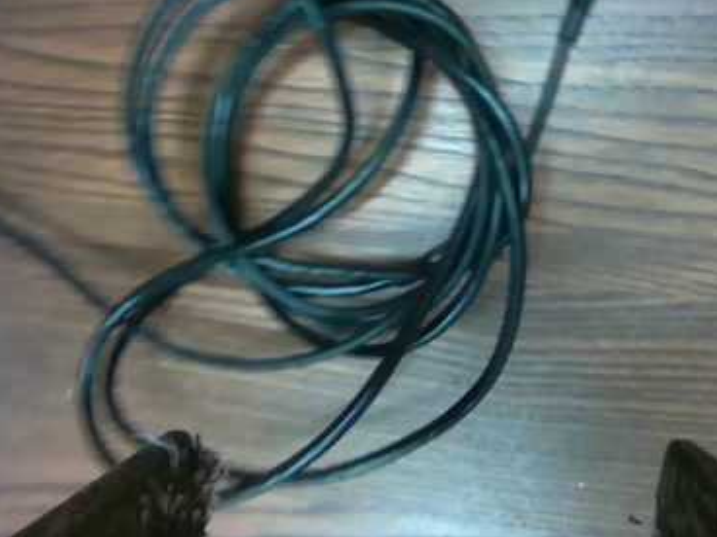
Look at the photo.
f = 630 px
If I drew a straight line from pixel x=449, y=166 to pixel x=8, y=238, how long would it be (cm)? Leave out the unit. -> 17.2
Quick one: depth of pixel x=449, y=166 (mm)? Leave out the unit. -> 207
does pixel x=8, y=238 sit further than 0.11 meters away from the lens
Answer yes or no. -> Yes
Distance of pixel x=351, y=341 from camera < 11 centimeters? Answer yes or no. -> No
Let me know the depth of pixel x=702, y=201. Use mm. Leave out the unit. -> 186
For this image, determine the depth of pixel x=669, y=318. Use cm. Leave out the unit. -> 19.6
